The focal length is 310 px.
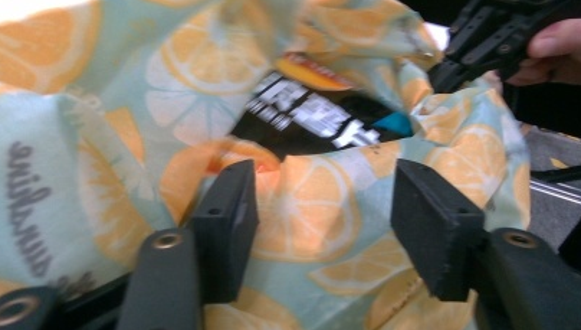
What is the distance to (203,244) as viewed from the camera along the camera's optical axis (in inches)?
2.73

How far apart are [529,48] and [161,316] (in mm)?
275

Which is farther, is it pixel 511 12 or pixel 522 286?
pixel 511 12

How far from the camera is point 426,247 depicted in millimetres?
80

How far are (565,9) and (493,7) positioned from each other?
4.5 centimetres

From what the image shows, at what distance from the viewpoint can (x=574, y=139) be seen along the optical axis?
1335 mm

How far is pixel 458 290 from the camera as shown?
74 mm

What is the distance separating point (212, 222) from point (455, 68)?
9.17 inches

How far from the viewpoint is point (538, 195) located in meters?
1.11

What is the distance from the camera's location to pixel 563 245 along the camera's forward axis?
1.343ft

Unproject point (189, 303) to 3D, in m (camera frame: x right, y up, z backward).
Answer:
(-0.017, -0.023, -0.051)

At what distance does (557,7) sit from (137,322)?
29.0cm

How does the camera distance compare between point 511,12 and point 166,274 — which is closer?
point 166,274

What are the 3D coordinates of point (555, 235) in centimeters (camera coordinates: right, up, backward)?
(86.6, -23.0, -99.7)

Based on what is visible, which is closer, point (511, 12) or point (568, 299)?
point (568, 299)

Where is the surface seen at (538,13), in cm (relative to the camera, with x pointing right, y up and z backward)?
(17.3, 10.6, -21.4)

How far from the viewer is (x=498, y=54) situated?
0.730 ft

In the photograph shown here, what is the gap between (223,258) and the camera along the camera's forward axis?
71 millimetres

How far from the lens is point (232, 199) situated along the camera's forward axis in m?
0.08
